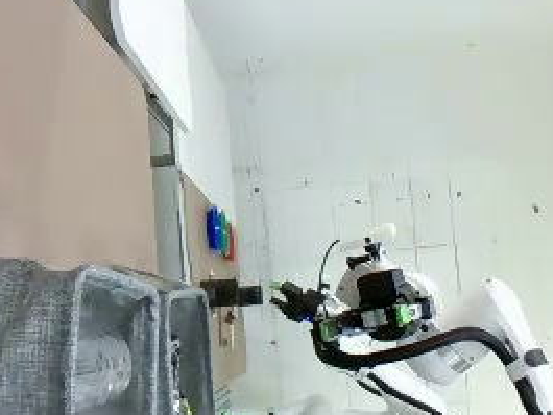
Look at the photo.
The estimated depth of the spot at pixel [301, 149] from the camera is 4.03 m.
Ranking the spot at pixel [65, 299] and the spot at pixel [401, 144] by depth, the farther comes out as the spot at pixel [401, 144].
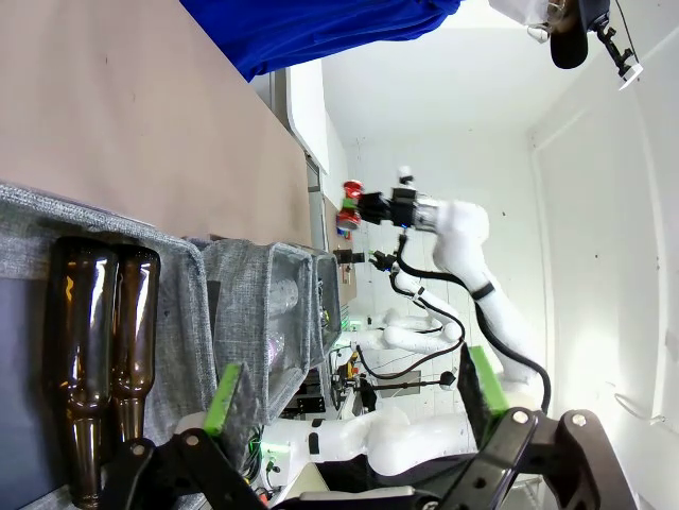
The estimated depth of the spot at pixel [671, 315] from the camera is 1.70 m.
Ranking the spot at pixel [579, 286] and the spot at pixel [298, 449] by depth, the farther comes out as the spot at pixel [579, 286].
